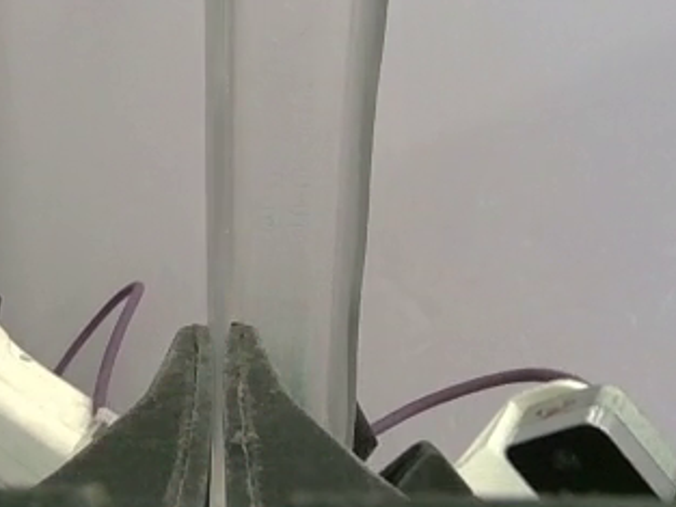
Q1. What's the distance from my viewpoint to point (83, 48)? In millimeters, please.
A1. I'd say 664 millimeters.

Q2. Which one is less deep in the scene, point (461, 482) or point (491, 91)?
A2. I'd say point (461, 482).

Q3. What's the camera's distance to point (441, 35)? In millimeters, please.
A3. 662 millimeters or so.

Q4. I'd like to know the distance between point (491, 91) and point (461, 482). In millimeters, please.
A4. Around 452 millimeters, point to point.

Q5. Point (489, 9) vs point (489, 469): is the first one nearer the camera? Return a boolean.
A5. false

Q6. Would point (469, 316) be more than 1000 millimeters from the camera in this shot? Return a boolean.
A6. false

